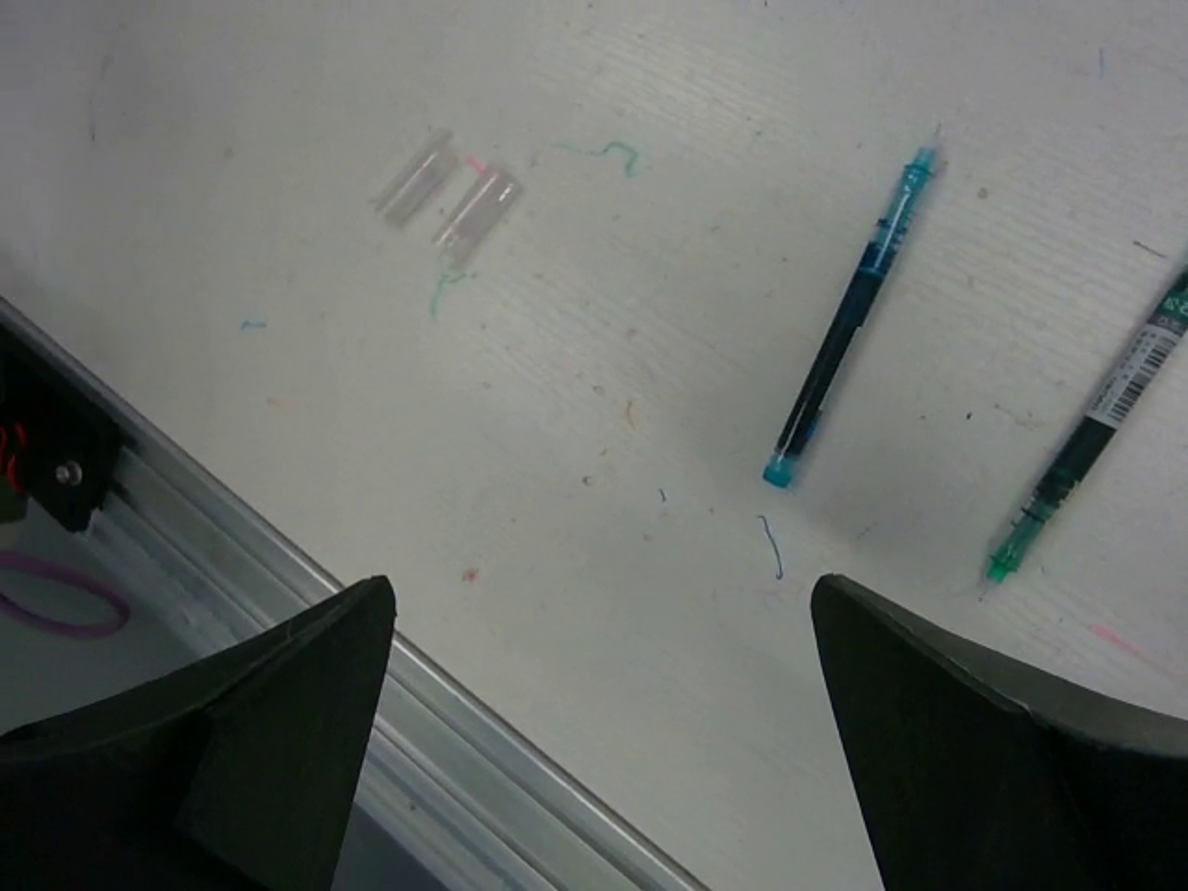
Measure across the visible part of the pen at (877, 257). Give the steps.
True span ~ 12.3 cm
Opposite edges: (772, 484), (938, 129)
Span in pixels = sqrt((938 - 772)**2 + (484 - 129)**2) = 392 px
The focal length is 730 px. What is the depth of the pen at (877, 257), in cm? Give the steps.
Distance = focal length * true span / span in pixels = 730 * 12.3 / 392 = 22.9 cm
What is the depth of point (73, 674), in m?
0.428
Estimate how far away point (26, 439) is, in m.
0.401
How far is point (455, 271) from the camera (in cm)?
29.7
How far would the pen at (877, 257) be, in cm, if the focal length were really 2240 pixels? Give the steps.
Distance = focal length * true span / span in pixels = 2240 * 12.3 / 392 = 70.3 cm
